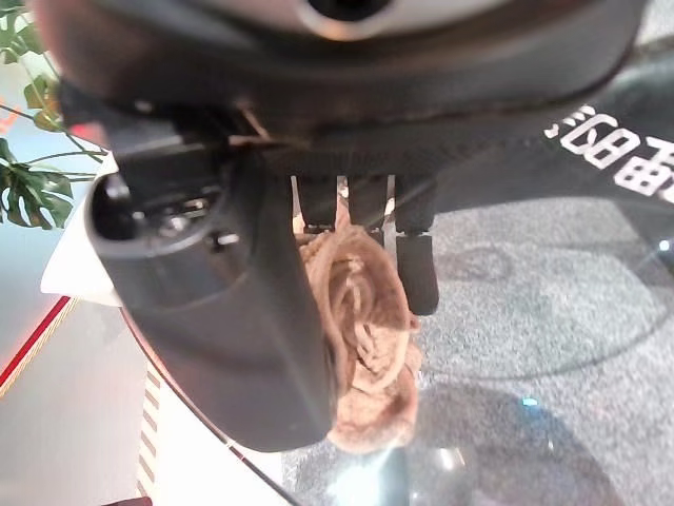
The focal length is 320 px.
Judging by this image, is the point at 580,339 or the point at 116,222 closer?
the point at 116,222

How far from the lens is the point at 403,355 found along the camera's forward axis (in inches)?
3.85

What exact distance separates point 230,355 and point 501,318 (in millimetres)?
467

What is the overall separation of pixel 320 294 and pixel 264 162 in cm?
4.0

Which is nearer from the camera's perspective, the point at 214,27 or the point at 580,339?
the point at 214,27

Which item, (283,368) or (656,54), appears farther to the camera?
(656,54)

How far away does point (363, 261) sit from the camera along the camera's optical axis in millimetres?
97

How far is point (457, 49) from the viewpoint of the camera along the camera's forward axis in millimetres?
47

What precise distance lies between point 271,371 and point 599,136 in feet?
0.586

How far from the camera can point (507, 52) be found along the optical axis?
0.149ft

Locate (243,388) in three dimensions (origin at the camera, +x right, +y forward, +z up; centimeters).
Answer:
(-2.1, 7.3, -2.9)

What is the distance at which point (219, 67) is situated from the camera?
4.4 cm

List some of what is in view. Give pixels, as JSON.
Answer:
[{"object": "bunched cloth", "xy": [369, 347]}]

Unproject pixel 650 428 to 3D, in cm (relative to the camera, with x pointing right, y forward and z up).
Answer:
(32.9, 32.3, -17.2)

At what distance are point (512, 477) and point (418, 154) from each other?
17.61 inches

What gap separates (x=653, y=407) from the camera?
329 millimetres

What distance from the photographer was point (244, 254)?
0.055 metres

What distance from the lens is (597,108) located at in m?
0.149
